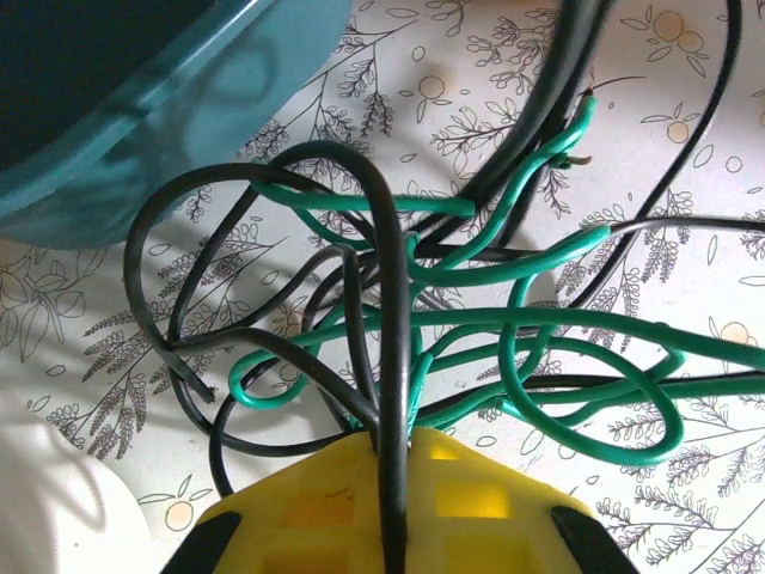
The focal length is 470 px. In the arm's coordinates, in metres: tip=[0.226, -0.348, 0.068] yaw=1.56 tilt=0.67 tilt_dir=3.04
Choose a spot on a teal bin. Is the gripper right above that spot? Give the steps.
Teal bin: at (144, 108)
Where the gripper would land: (384, 434)
Error right in the picture ≈ -0.050 m
Error up in the picture ≈ 0.068 m
Picture right, in the arm's axes = (cos(yaw), sin(yaw)) = (cos(1.56), sin(1.56)) = (0.011, 1.000)
Picture up, in the arm's axes = (-sin(yaw), cos(yaw)) = (-1.000, 0.011)
Move = error right × picture right + error up × picture up = -0.050 × (0.011, 1.000) + 0.068 × (-1.000, 0.011) = (-0.069, -0.049) m
Target = tip + move = (0.226, -0.348) + (-0.069, -0.049) = (0.157, -0.397) m
Distance to move = √((-0.069)² + (-0.049)²) = 0.085 m
Lined up (within 0.02 m)? 0.085 ≥ 0.02, so no
